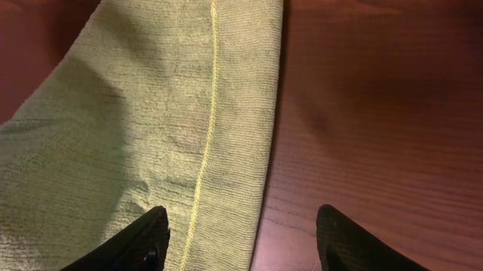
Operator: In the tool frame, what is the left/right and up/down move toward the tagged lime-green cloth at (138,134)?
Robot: Move 9.5 cm left and 2.3 cm down.
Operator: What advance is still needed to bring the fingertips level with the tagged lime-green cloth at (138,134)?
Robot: Close to 13.5 cm.
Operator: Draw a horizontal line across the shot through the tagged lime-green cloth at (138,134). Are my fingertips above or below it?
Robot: In the shot, the fingertips are below the tagged lime-green cloth at (138,134).
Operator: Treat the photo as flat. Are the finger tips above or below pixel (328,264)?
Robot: The finger tips appear above pixel (328,264) in the photo.
